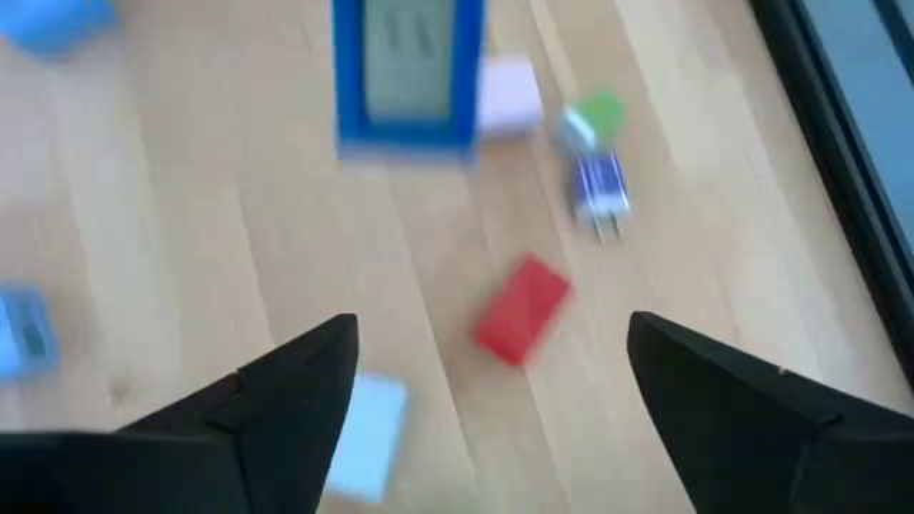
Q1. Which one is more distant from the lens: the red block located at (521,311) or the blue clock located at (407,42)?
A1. The red block.

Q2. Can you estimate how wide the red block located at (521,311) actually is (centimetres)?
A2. 3.4cm.

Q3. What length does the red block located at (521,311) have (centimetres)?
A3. 5.9cm.

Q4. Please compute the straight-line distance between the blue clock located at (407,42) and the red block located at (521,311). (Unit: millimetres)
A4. 197mm.

